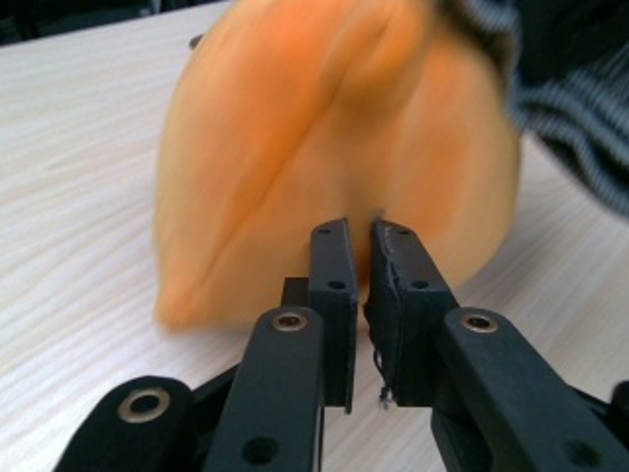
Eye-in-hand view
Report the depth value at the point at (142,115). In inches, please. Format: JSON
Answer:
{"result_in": 11.0}
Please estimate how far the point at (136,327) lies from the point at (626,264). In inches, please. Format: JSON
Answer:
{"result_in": 9.3}
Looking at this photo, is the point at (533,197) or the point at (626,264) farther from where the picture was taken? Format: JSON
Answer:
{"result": "point at (533,197)"}
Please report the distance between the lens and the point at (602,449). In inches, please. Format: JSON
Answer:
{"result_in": 1.8}
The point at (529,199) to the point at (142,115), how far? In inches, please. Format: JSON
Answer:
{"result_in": 9.7}
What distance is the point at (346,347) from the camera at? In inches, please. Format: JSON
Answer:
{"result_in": 3.0}
